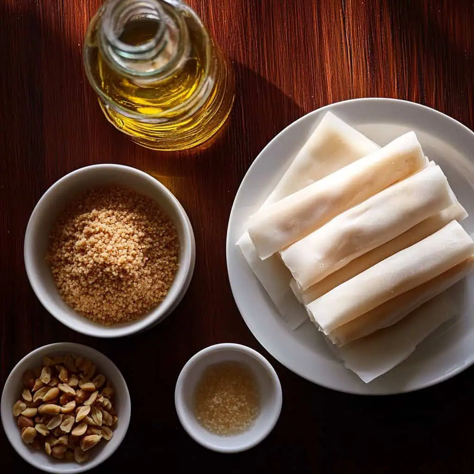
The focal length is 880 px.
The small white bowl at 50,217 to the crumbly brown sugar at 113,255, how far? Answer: Looks like 0.062 m.
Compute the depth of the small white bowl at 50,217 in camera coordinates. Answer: Close to 0.664 m.
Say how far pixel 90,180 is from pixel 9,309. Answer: My estimate is 0.132 m.
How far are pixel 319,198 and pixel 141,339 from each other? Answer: Best guess: 0.187 m.
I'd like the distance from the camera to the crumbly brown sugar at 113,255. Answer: The camera is 0.642 m from the crumbly brown sugar at 113,255.
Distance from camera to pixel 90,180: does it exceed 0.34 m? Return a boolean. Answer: true
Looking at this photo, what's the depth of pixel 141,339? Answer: 0.699 m.
